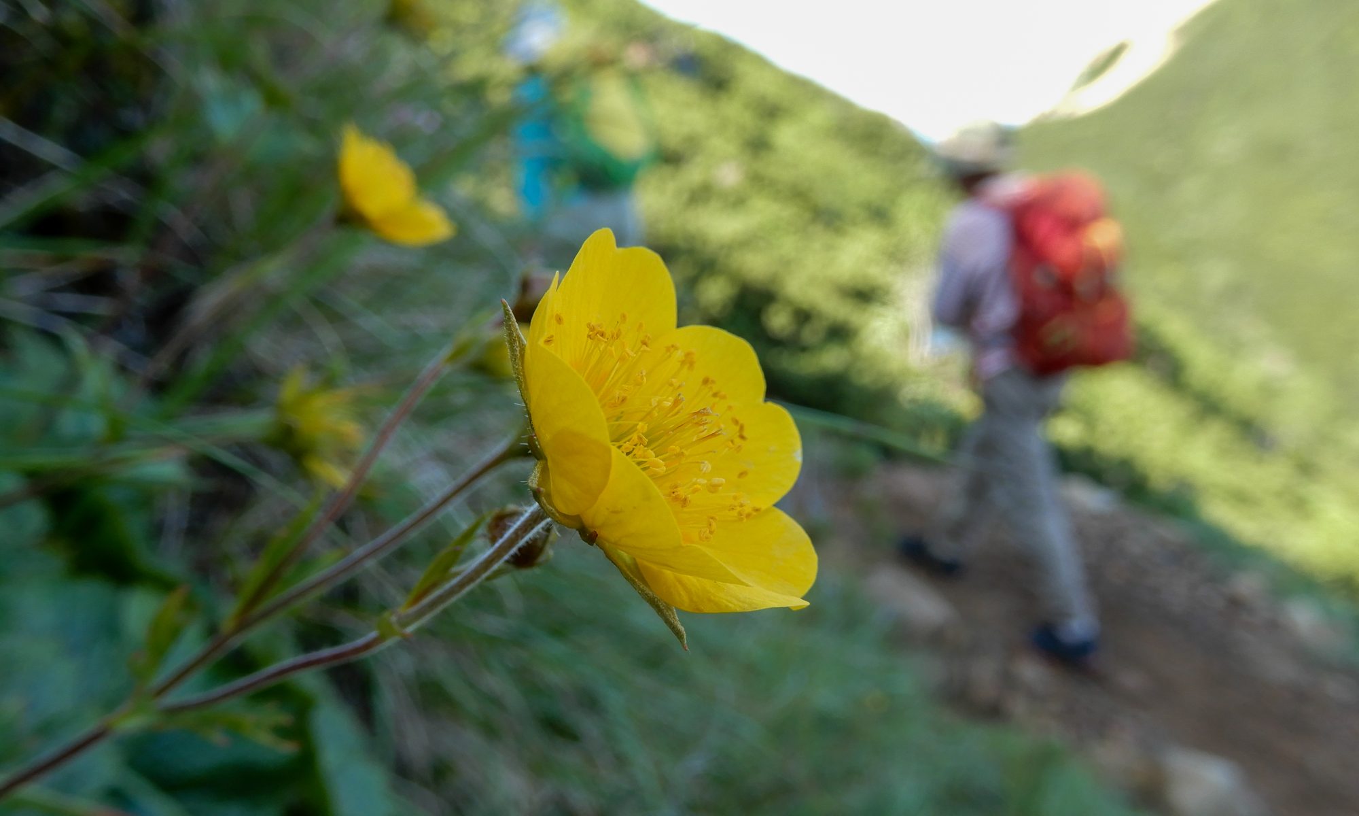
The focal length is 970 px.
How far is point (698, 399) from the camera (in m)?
0.74
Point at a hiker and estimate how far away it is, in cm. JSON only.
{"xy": [1022, 363], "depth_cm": 294.7}
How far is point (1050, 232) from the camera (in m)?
2.84
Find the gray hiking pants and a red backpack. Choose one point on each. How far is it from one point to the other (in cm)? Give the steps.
Gray hiking pants: at (1015, 491), depth ~ 306.6 cm
Red backpack: at (1067, 275), depth ~ 283.2 cm
Offset across the image ~ 65.5 cm
Depth offset = 306.6 - 283.2 = 23.4 cm
Straight-line distance = sqrt(offset across the image**2 + depth offset**2) = sqrt(65.5**2 + 23.4**2) = 69.6 cm
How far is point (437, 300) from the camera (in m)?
1.78
